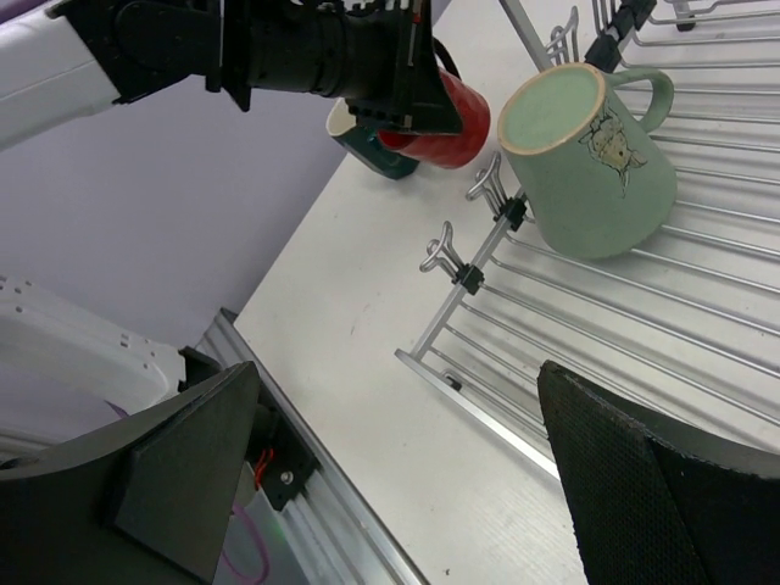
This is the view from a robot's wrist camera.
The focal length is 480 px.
> Sliding the camera sideways to get the sage green mug out of the shot quickest, which way should it move, left or right?
left
> Comparing closeness to the camera, which of these claims is accurate: the red cup is nearer or the sage green mug is nearer?
the sage green mug is nearer
> Poking the sage green mug so it drifts toward the red cup: left or right side, as the camera sees it?
right
> Suppose a sound pulse were emitted from the camera. Which would it hit later, the sage green mug or the red cup?
the red cup
